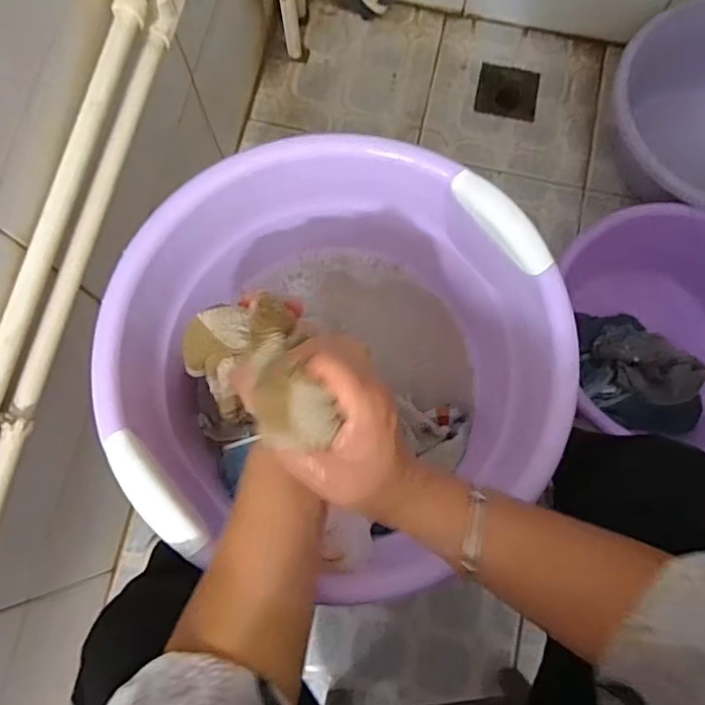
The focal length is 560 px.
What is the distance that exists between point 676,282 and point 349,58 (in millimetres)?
681

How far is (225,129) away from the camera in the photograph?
0.90 metres

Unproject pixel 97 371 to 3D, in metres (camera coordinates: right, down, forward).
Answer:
(-0.210, 0.016, 0.465)

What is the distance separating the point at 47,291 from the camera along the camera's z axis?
0.50 metres

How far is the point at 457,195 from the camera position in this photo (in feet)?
1.67

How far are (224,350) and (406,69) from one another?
798 millimetres

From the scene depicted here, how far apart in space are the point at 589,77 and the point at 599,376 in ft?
1.84

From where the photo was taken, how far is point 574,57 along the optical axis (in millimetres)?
1028

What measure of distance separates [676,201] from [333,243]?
0.56 meters

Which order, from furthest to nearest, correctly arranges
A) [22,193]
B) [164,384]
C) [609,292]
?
[609,292] > [164,384] > [22,193]

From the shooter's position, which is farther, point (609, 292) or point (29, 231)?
point (609, 292)

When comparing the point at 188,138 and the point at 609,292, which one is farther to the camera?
the point at 609,292

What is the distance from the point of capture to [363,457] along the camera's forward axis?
0.34 metres

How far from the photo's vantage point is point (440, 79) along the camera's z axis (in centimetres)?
101.5

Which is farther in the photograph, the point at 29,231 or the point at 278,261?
the point at 278,261

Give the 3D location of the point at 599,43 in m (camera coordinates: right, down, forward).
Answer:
(0.446, -0.558, 1.029)

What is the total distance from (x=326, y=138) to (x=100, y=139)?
0.668 feet

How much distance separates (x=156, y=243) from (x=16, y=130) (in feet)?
0.42

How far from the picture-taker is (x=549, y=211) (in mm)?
958

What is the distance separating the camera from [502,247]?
50.6 cm

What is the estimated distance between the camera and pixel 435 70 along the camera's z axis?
3.349 feet

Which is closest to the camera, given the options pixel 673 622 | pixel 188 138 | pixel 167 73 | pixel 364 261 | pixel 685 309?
pixel 673 622

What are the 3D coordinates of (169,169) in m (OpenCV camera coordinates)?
(-0.242, -0.242, 0.754)
